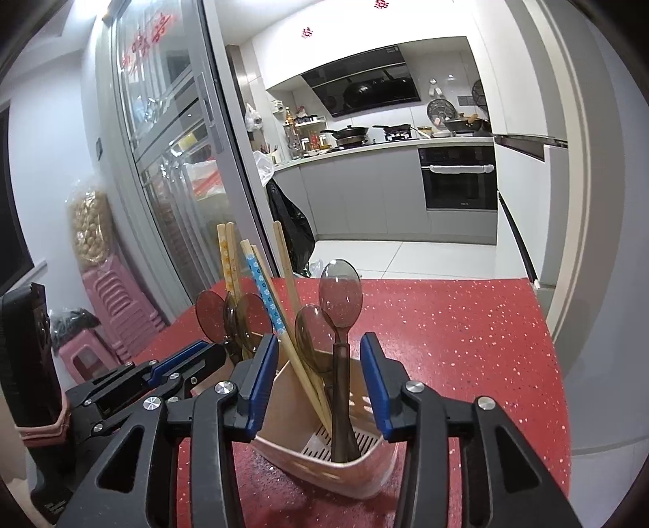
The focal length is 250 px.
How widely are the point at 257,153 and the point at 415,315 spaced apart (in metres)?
0.734

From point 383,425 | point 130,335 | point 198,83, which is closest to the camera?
point 383,425

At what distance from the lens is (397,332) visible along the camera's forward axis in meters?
0.356

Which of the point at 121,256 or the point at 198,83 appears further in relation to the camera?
the point at 121,256

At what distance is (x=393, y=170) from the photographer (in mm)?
1669

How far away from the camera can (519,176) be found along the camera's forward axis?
486 millimetres

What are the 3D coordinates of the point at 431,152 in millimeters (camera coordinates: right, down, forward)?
(788, -862, 1446)

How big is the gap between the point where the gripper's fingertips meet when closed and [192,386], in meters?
0.089

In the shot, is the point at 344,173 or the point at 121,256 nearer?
the point at 121,256

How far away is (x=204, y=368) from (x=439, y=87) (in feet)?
7.842

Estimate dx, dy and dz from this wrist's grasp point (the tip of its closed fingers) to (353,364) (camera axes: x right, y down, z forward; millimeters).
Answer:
(24, 26, 40)

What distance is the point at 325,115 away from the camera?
2.128m

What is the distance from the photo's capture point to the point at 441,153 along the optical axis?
1.410 metres

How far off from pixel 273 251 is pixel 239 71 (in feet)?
8.158

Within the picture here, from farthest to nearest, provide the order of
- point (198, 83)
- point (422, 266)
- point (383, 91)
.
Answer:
1. point (383, 91)
2. point (422, 266)
3. point (198, 83)

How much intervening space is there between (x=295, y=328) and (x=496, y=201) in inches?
71.41

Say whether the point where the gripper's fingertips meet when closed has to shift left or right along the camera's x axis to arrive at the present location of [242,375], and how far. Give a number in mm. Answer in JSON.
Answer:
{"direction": "left", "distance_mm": 31}

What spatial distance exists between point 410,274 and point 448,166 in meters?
0.803

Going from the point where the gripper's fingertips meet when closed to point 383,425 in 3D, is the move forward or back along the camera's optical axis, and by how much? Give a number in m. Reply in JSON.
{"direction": "back", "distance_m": 0.059}

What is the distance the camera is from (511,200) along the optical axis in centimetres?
64.5

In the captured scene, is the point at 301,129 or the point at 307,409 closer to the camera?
the point at 307,409

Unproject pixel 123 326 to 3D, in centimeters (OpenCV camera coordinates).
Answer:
(-114.5, 28.7, 112.0)

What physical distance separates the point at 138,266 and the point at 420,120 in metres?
2.396

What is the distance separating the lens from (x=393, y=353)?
1.055 ft

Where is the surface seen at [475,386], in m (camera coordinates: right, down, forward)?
(0.187, 0.129, 0.231)

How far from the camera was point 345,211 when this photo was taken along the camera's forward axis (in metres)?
2.092

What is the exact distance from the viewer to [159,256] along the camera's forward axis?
101.3 centimetres
